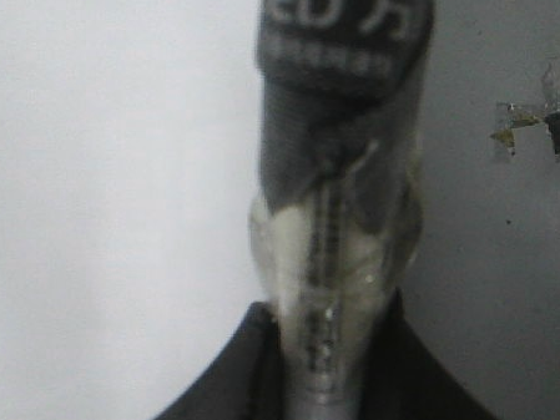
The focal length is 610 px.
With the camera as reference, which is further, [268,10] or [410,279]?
[410,279]

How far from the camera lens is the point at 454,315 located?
3.291 feet

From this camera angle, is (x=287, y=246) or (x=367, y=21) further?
(x=287, y=246)

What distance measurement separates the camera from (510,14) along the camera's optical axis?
1003 mm

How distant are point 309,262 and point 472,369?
3.221ft

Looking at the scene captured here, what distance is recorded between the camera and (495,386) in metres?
0.969

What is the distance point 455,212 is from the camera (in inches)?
39.98

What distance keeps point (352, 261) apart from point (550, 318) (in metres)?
0.965

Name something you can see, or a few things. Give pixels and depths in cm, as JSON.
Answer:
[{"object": "marker", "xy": [332, 227], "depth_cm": 8.4}]

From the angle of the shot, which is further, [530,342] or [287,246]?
[530,342]

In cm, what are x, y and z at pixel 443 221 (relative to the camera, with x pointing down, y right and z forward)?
(1.9, 27.8, 102.3)

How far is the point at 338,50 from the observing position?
0.226 feet

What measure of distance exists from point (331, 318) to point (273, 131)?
0.031 meters

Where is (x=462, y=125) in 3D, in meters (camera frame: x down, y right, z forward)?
(-0.145, 0.310, 1.023)

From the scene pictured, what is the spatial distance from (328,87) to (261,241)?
0.115 feet

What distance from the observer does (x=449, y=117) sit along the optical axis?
1.033m

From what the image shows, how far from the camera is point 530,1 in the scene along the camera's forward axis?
99.1cm

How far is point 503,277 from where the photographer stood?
97.6 cm
